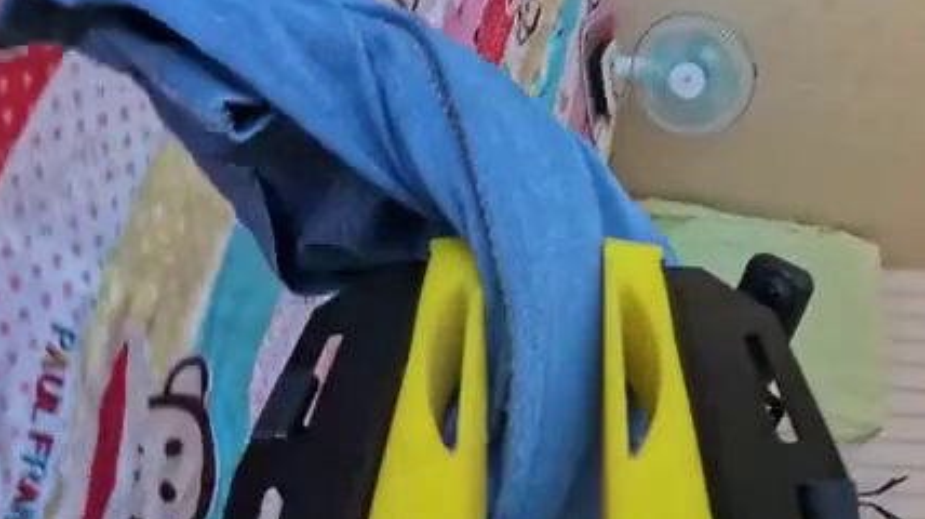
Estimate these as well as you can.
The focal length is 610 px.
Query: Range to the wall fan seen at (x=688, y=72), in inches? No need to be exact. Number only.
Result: 62
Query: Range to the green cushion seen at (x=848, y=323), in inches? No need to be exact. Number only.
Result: 92
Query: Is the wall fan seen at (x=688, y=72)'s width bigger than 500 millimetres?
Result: no
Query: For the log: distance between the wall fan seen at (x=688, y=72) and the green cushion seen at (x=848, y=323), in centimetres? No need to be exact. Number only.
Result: 136
